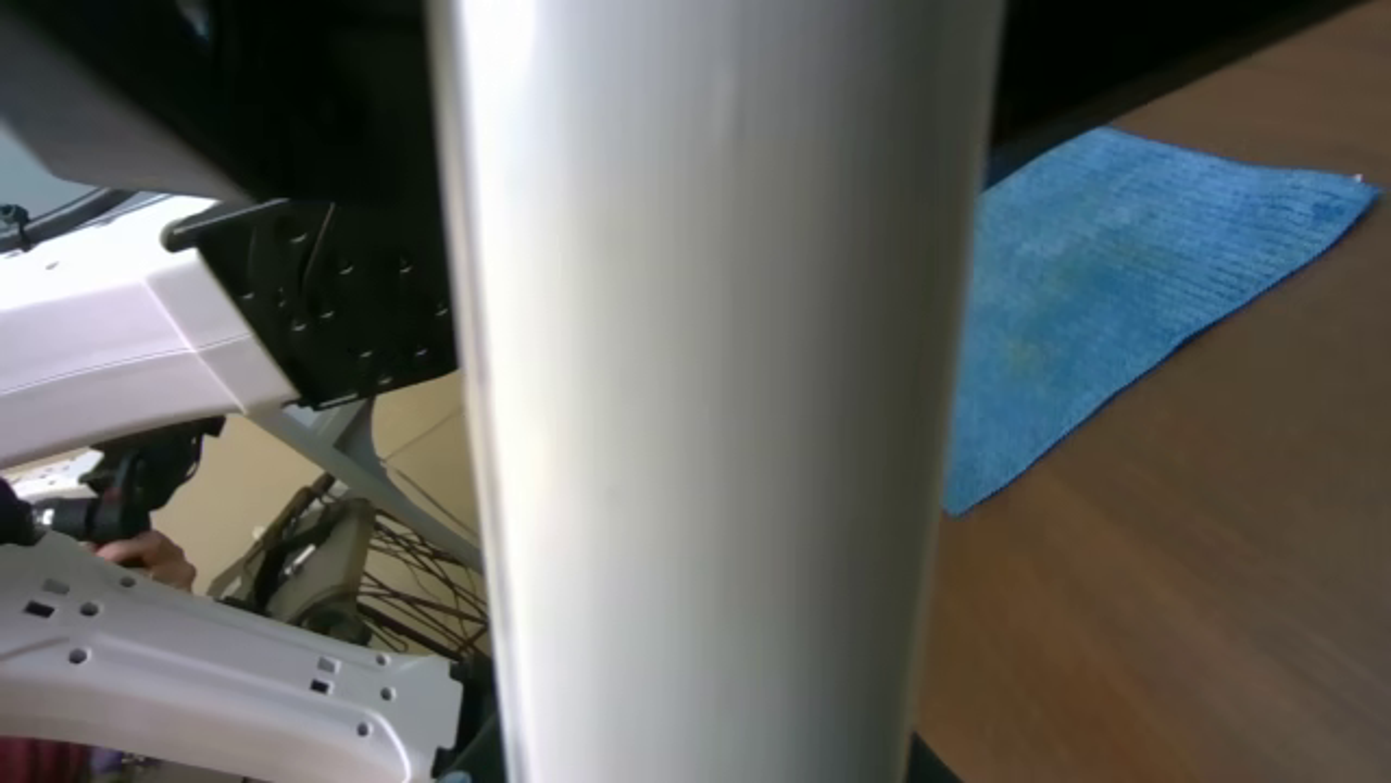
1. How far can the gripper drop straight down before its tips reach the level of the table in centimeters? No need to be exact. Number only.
31
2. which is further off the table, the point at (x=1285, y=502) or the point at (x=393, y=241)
point at (x=393, y=241)
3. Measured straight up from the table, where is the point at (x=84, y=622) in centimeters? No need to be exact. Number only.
33
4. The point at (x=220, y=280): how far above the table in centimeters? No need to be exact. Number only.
38
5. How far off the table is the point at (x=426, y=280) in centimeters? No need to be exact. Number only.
34
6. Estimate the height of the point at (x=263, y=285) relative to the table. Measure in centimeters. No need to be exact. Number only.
37
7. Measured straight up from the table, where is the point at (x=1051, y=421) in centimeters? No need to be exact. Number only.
0
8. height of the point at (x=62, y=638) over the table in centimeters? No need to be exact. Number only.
33
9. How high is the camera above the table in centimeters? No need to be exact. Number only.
38
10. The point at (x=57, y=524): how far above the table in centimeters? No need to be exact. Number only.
35
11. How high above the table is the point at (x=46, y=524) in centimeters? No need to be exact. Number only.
36
